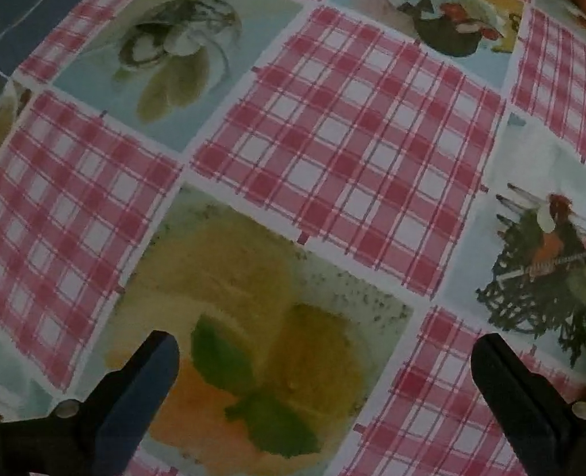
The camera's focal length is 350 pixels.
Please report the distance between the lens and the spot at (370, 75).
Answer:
approx. 16.6 centimeters
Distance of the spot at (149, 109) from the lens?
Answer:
approx. 16.1 centimeters
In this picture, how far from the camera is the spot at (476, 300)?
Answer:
approx. 14.2 centimeters
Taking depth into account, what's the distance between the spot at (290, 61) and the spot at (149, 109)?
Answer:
approx. 7.7 centimeters
